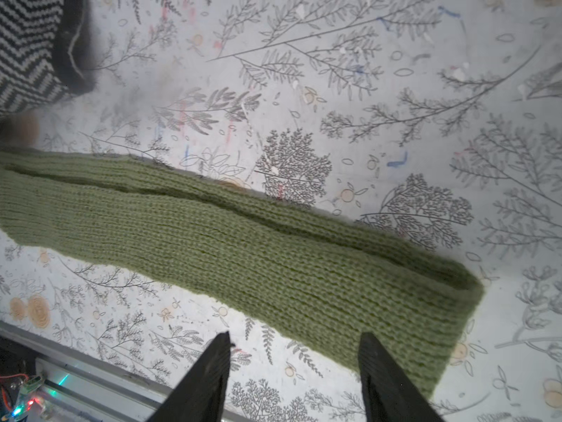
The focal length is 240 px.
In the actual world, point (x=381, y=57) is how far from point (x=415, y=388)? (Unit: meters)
About 0.171 m apart.
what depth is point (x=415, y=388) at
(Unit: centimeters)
6.4 cm or so.
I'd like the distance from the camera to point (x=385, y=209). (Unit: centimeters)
It's about 16.2 cm away.
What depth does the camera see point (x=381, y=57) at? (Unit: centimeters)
Maybe 15.5 cm.
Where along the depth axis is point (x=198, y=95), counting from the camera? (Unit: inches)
Point (x=198, y=95) sits about 8.0 in away.
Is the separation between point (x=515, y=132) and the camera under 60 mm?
no
